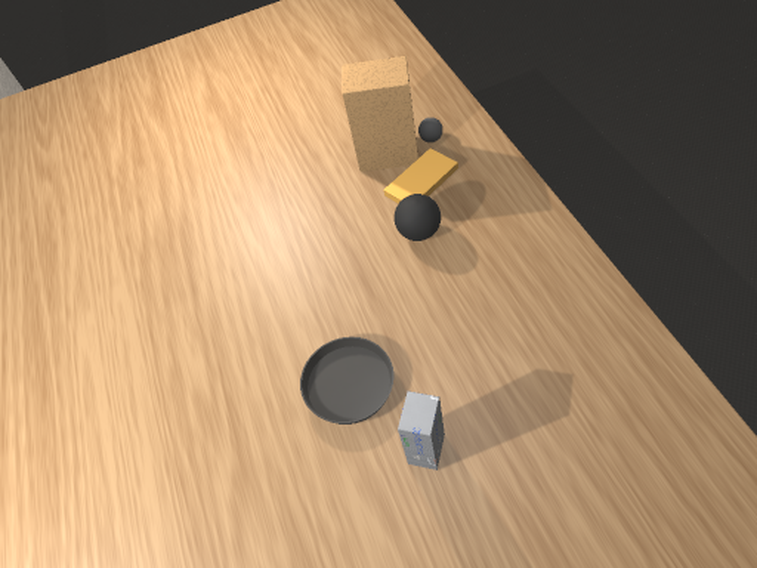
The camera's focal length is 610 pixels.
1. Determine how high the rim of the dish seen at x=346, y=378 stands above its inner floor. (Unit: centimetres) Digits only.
1.4
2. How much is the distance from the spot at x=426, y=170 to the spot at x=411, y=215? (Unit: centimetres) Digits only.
13.8
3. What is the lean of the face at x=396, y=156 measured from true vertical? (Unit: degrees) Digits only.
0
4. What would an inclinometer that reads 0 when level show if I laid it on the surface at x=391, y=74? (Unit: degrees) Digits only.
0
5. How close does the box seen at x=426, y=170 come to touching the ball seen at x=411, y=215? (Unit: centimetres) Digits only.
1.4
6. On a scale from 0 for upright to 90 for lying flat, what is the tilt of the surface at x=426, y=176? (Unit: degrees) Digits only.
89
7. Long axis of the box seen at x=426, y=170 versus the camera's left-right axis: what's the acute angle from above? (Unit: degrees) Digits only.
47
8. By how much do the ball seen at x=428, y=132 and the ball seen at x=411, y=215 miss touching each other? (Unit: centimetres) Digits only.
14.4
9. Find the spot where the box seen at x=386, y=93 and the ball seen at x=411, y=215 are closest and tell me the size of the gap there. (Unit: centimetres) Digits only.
10.6
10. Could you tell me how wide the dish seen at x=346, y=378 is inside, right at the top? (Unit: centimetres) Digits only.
11.3
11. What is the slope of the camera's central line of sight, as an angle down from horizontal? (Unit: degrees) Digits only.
54
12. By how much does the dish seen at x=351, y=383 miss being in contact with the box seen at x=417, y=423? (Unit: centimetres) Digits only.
4.5
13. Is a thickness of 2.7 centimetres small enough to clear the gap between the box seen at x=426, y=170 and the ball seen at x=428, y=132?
Nope
